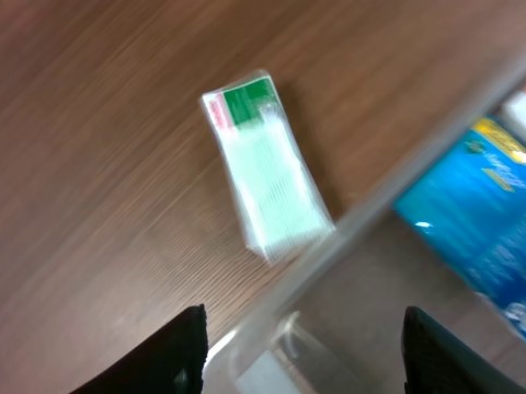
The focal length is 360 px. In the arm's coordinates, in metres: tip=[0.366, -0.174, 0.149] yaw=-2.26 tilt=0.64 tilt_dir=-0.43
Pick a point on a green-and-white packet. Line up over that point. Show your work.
Green-and-white packet: pixel (262, 164)
Spot straight below the gripper: (347, 281)
Offset right in the image ≈ -0.055 m
Offset up in the image ≈ 0.079 m
Image right, in the arm's axes = (cos(yaw), sin(yaw)) = (cos(-2.26), sin(-2.26)) = (-0.636, -0.772)
Image up, in the arm's axes = (-sin(yaw), cos(yaw)) = (0.772, -0.636)
Move = offset right × image right + offset up × image up = -0.055 × (-0.636, -0.772) + 0.079 × (0.772, -0.636) = (0.096, -0.008) m
Goal = tip + move = (0.366, -0.174) + (0.096, -0.008) = (0.462, -0.182) m
Length of the move = √(0.096² + (-0.008)²) = 0.096 m
Lined up before moving (within 0.02 m)? 0.096 ≥ 0.02, so no
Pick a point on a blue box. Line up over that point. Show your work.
Blue box: pixel (525, 236)
Spot straight below the gripper: (347, 281)
Offset right in the image ≈ 0.103 m
Offset up in the image ≈ 0.029 m
Image right, in the arm's axes = (cos(yaw), sin(yaw)) = (cos(-2.26), sin(-2.26)) = (-0.636, -0.772)
Image up, in the arm's axes = (-sin(yaw), cos(yaw)) = (0.772, -0.636)
Move = offset right × image right + offset up × image up = 0.103 × (-0.636, -0.772) + 0.029 × (0.772, -0.636) = (-0.043, -0.098) m
Goal = tip + move = (0.366, -0.174) + (-0.043, -0.098) = (0.323, -0.272) m
Length of the move = √((-0.043)² + (-0.098)²) = 0.107 m
Lined up before moving (within 0.02 m)? 0.107 ≥ 0.02, so no
